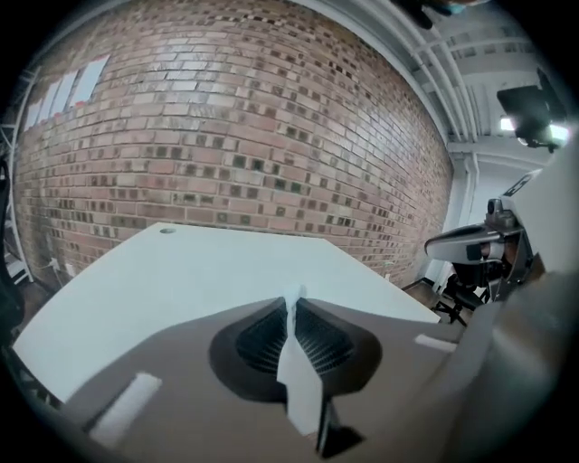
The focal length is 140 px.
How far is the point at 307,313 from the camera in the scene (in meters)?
0.088

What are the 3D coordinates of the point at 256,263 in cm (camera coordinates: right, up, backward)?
(-8.7, -8.9, -35.3)

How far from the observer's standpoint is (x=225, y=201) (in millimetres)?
522

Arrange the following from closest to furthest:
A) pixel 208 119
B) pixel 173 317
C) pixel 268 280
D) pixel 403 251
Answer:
pixel 173 317
pixel 268 280
pixel 208 119
pixel 403 251

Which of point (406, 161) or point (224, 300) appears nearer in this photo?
point (224, 300)

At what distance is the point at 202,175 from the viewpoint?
461mm

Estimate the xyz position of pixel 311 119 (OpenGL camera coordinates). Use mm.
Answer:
(107, 522, -532)

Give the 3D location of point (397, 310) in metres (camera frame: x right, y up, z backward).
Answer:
(0.253, -0.187, -0.240)

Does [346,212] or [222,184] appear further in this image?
[346,212]

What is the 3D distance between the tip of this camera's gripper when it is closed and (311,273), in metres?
0.265

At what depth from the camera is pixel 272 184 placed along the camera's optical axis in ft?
1.866

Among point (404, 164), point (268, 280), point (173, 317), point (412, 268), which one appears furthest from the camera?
point (412, 268)

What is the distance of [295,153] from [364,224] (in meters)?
0.629

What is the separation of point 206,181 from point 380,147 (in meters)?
1.016

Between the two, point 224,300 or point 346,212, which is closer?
point 224,300

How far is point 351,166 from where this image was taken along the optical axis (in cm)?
67.8

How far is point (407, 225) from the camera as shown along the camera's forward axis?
1089 millimetres

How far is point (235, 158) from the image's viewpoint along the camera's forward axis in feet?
1.596

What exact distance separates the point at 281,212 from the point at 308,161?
0.889ft

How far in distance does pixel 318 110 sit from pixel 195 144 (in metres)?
0.574

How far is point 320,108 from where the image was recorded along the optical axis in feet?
1.720

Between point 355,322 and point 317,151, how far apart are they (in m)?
0.686

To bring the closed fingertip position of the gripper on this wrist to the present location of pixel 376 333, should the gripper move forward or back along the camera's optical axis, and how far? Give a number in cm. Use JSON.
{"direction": "back", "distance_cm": 6.0}

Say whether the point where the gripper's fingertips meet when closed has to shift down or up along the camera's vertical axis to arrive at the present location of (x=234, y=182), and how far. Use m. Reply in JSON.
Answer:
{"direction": "up", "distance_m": 0.250}

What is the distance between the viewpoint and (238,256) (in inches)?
14.38

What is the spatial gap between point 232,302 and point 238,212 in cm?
41.6

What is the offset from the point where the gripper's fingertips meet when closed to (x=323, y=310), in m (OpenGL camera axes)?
(0.015, 0.000, 0.028)
